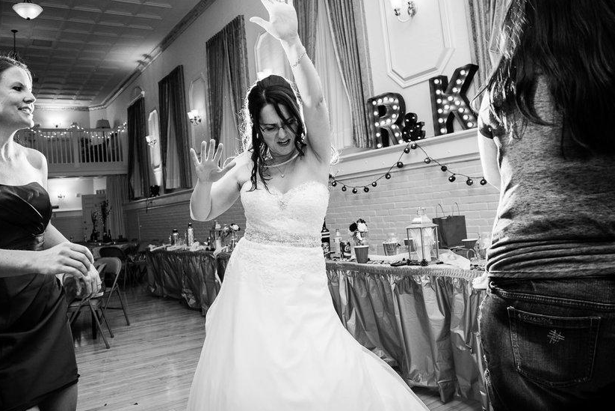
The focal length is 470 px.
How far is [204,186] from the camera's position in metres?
1.79

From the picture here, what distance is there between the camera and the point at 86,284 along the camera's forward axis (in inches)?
45.5

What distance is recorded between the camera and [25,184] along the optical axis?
1.44 m

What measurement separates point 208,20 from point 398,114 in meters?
5.88

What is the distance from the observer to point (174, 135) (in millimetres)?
10650

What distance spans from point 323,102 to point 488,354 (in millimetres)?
984

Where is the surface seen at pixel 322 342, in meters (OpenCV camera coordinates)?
(0.04, 0.41, 1.44)

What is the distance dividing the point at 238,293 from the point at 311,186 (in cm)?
45

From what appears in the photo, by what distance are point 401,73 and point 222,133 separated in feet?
14.7

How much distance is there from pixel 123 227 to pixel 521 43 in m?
15.8

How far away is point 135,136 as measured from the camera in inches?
518

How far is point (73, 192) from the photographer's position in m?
16.8

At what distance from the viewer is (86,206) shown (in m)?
15.3

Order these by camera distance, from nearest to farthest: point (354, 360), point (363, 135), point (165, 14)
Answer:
point (354, 360)
point (363, 135)
point (165, 14)

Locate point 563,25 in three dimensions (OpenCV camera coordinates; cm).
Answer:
(53, -37, 97)

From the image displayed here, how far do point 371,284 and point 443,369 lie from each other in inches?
31.1

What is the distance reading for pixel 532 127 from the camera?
0.99 metres

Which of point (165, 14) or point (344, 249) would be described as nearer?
point (344, 249)

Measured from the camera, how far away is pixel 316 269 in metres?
1.61

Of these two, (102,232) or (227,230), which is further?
(102,232)

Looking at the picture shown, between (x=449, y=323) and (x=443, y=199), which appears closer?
(x=449, y=323)

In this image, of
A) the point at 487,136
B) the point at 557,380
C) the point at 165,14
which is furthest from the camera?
the point at 165,14

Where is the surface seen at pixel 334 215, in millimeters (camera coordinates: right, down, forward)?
(339, 131, 5994)
